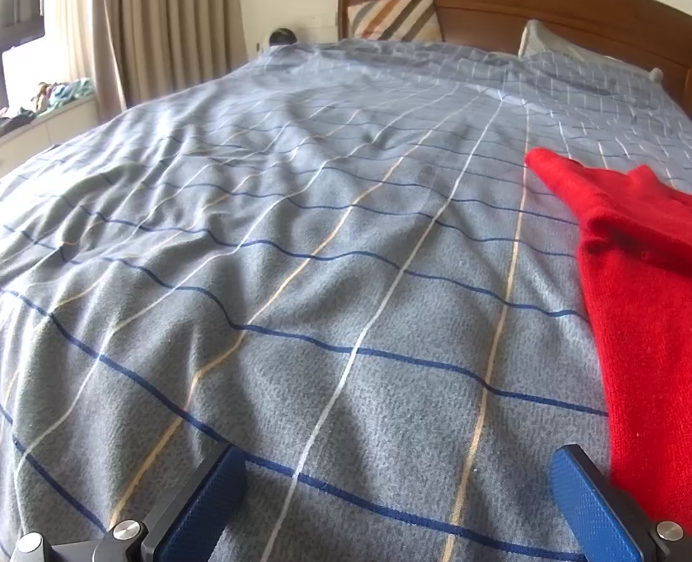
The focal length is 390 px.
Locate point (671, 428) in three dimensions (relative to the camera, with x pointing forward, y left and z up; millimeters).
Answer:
(89, -106, -45)

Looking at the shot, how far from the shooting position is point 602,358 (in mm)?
120

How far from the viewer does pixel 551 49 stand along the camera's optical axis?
1183mm

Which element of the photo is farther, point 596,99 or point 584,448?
point 596,99

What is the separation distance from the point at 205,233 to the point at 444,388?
0.518 feet

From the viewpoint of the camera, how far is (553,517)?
3.27 inches

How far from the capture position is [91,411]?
0.11 meters

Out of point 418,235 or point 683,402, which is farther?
point 418,235

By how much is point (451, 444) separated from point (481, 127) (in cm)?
39.5

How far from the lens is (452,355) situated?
0.13 metres

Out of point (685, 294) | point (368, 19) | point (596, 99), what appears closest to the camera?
point (685, 294)

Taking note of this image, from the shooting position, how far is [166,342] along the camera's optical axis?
0.14 meters

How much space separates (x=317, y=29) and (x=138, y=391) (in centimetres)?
217.9

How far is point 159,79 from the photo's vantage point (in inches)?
62.91

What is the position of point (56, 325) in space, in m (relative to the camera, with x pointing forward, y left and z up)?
(0.142, 0.132, -0.014)

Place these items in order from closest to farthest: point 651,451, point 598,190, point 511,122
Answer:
point 651,451 → point 598,190 → point 511,122

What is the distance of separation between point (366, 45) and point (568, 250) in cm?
120.5

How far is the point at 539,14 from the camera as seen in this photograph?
49.18 inches

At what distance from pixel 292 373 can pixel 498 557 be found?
87mm

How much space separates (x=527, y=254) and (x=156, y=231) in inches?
8.55

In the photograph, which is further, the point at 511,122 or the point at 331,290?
the point at 511,122

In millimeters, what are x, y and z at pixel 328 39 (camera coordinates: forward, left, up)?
(1799, 131, 1283)

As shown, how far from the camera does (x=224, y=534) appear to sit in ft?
0.29
